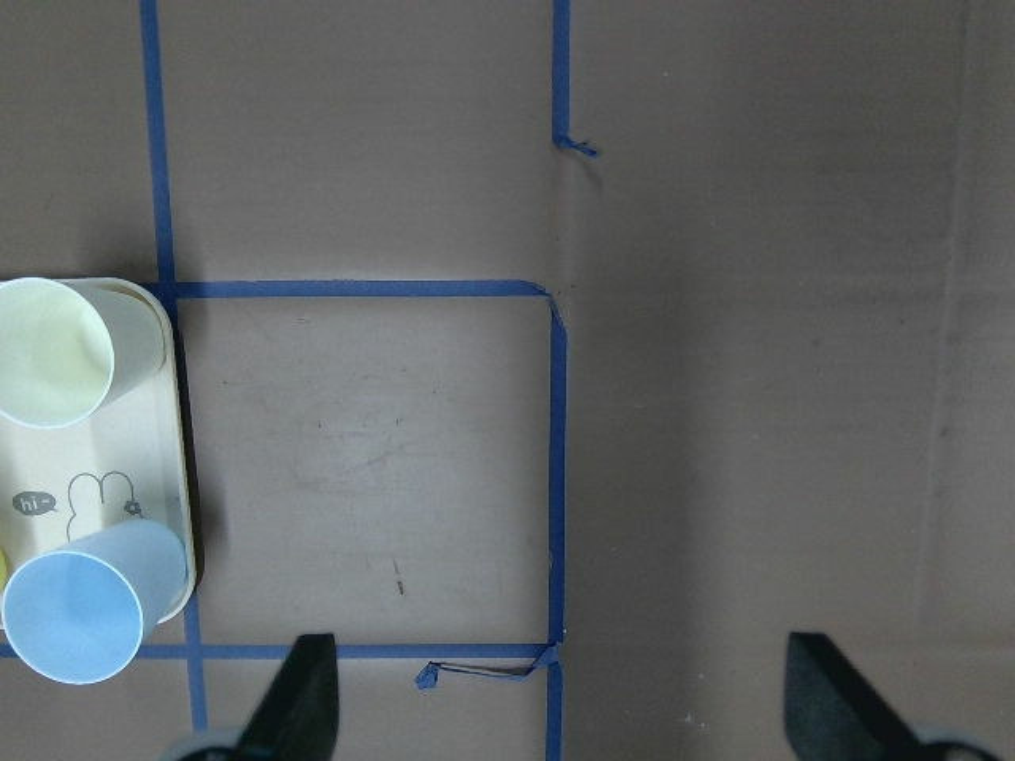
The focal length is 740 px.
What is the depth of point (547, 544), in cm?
47.6
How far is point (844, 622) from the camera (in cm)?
48.5
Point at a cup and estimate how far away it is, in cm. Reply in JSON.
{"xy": [86, 601], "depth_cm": 45.0}
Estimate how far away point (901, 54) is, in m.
0.429
